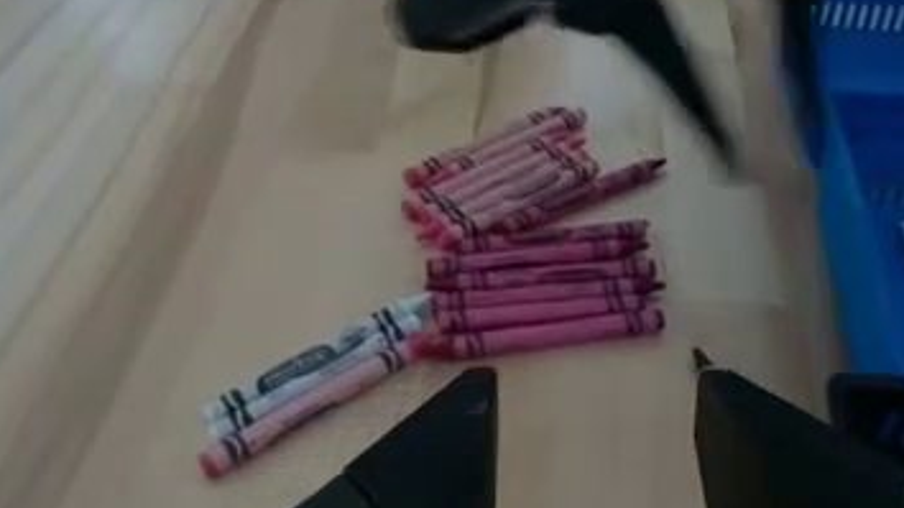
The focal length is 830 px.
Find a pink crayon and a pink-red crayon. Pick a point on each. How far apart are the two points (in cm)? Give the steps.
Pink crayon: pixel (366, 373), depth ≈ 29.6 cm
Pink-red crayon: pixel (476, 345), depth ≈ 30.4 cm
Gap across the image ≈ 4.0 cm
Depth gap = 30.4 - 29.6 = 0.8 cm
Distance = √(gap across the image² + depth gap²) = √(4.0² + 0.8²) = 4.1 cm
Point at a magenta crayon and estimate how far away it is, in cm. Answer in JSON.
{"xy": [616, 231], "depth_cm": 34.5}
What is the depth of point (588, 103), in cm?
42.2
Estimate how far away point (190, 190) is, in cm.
36.7
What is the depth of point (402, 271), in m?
0.335
